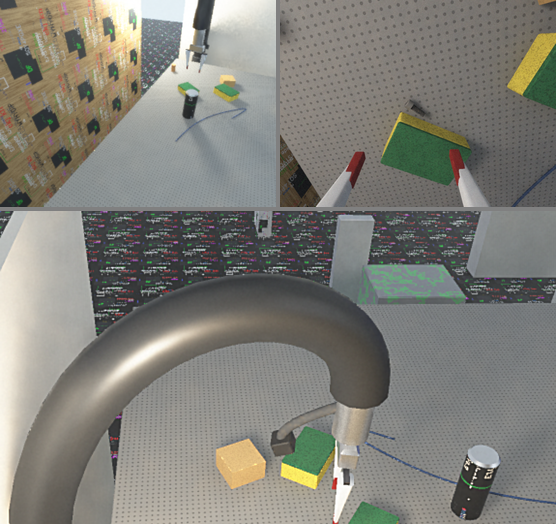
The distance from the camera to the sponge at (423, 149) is 20.3 centimetres.
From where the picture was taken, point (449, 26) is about 18.1 centimetres away.
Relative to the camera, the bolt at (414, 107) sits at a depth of 20.8 centimetres.
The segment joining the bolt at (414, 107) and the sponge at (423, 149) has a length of 5.4 centimetres.
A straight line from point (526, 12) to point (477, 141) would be 17.3 centimetres long.
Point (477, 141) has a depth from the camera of 24.0 centimetres.
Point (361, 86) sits 20.6 centimetres from the camera.
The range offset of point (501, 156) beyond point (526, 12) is 7.5 centimetres.
